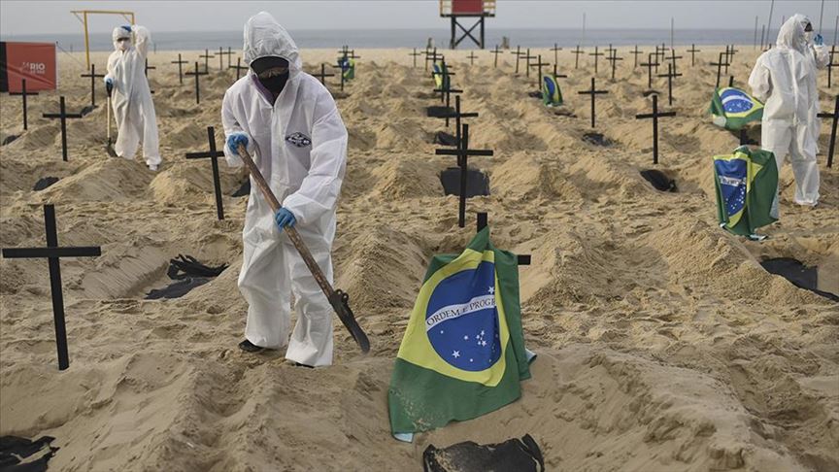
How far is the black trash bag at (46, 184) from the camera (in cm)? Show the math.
Edges: (32, 190), (58, 177)
Actual size ~ 35.1 cm
Size in pixels = sqrt((58 - 32)**2 + (190 - 177)**2) = 29 px
Focal length ~ 850 px
Distance = focal length * actual size / size in pixels = 850 * 35.1 / 29 = 1028.8 cm
